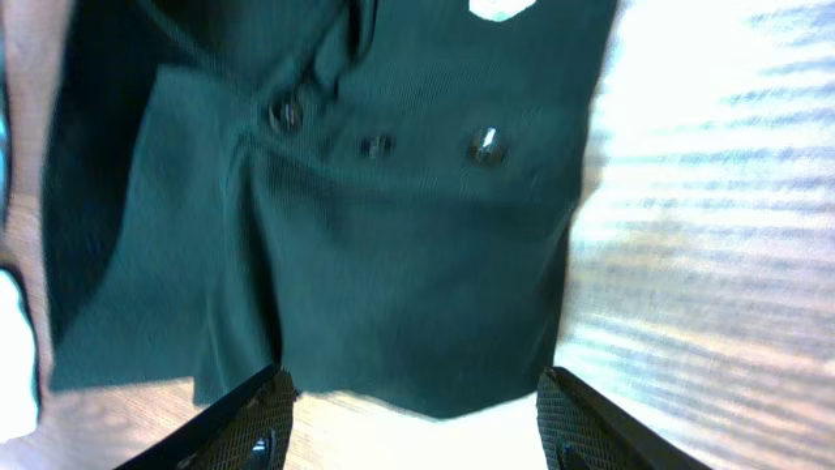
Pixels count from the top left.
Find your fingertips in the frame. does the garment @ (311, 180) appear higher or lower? Higher
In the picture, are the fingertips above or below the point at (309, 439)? Above
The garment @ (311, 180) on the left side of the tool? Yes
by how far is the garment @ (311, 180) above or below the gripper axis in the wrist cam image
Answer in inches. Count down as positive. -0.4
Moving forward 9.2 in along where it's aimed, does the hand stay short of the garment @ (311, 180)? No
